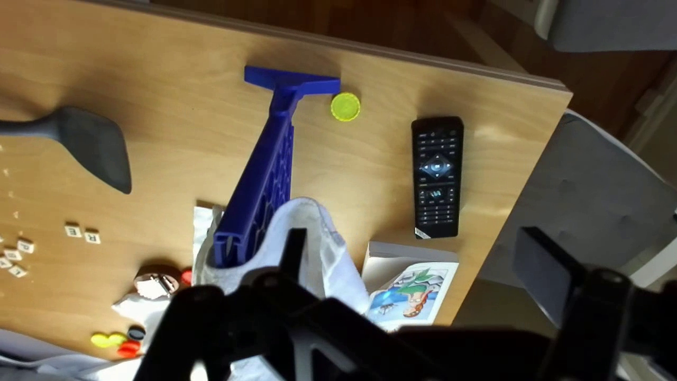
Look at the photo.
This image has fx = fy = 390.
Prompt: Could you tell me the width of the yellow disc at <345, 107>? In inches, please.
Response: 1.3

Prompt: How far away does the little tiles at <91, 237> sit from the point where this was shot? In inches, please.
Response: 22.1

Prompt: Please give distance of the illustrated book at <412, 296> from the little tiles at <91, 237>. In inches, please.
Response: 18.5

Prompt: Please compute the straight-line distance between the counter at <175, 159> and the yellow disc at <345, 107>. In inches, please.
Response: 8.8

